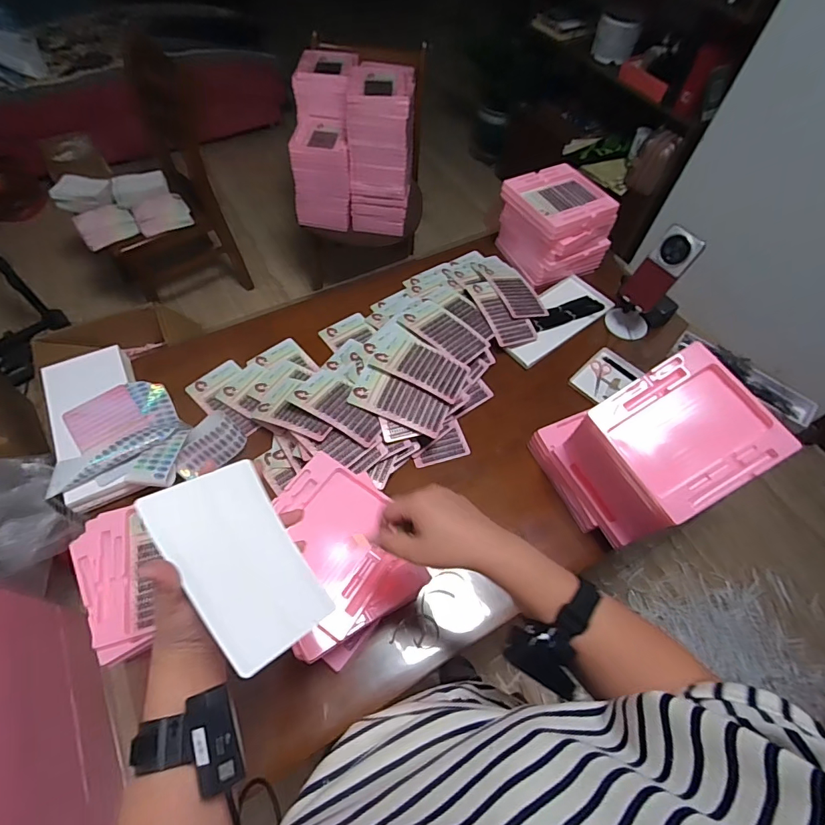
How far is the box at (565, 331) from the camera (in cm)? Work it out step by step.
Opposite edges: (506, 352), (595, 289)
Physical span ≈ 25.5 cm
Span in pixels = √((595 - 506)² + (352 - 289)²) = 109 px
Focal length ≈ 450 px
Depth = focal length × physical span / span in pixels = 450 × 25.5 / 109 = 105.3 cm
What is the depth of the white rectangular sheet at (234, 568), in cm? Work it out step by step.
Opposite edges: (187, 480), (287, 651)
Physical span ≈ 17.5 cm
Span in pixels = √((287 - 187)² + (651 - 480)²) = 198 px
Depth = focal length × physical span / span in pixels = 450 × 17.5 / 198 = 39.8 cm
